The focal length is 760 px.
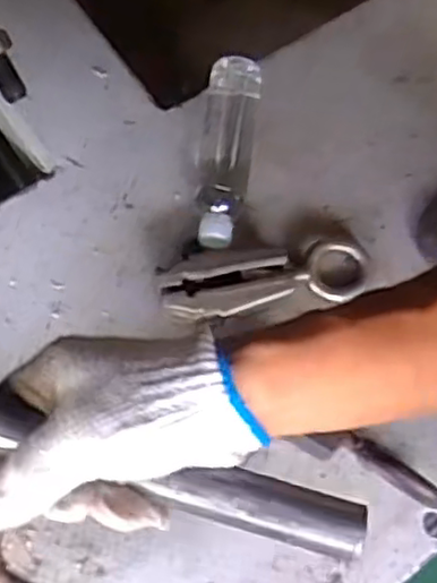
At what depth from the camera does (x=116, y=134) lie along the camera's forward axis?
2.586 ft

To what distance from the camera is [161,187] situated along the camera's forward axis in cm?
76.1

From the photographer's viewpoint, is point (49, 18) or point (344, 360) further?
point (49, 18)

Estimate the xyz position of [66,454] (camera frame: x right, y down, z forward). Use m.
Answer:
(-0.067, 0.070, 0.333)

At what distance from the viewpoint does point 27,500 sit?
339 mm

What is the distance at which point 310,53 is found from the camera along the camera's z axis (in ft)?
2.684

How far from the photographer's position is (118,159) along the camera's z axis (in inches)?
30.43

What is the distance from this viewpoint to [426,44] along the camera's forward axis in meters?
0.832

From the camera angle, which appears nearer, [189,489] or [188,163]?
[189,489]

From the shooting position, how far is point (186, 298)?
68.3cm

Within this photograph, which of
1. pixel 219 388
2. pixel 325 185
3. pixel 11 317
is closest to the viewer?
pixel 219 388

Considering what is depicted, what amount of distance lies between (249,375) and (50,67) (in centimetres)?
58.1

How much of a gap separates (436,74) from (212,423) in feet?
2.037

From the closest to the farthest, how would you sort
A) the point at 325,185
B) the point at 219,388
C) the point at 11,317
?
the point at 219,388 → the point at 11,317 → the point at 325,185

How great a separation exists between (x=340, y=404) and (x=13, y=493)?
154 mm

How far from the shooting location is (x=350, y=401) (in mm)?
366

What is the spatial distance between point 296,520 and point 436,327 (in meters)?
0.110

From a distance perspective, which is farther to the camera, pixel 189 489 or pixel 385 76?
pixel 385 76

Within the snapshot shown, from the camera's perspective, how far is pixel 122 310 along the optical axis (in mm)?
718

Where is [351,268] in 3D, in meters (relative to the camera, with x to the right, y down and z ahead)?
(0.126, -0.023, 0.728)

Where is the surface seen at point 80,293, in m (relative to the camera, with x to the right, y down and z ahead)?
(-0.132, 0.002, 0.722)

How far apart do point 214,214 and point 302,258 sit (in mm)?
95

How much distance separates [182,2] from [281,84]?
26.29 inches
